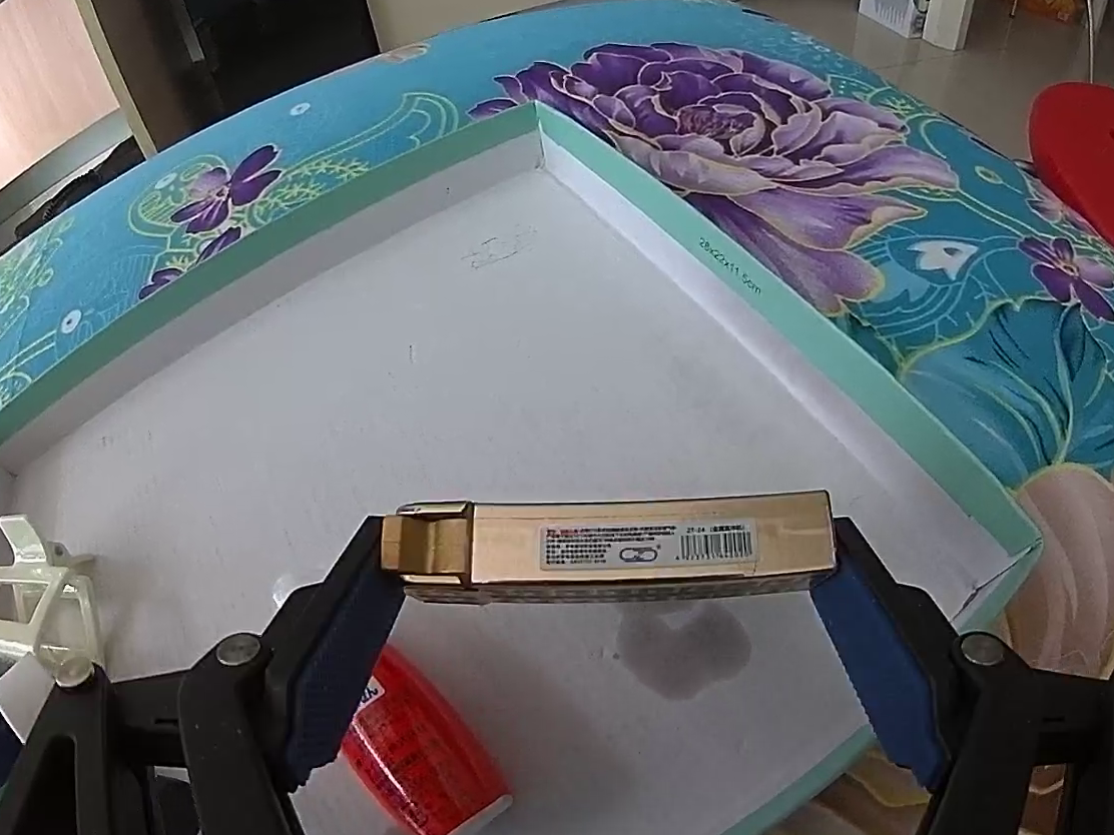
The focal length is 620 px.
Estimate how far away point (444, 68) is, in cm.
31.2
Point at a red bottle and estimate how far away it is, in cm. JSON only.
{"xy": [408, 748], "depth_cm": 10.3}
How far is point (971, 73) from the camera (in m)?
1.223
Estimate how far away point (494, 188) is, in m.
0.241
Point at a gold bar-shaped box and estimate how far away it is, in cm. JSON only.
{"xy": [697, 544], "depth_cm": 10.0}
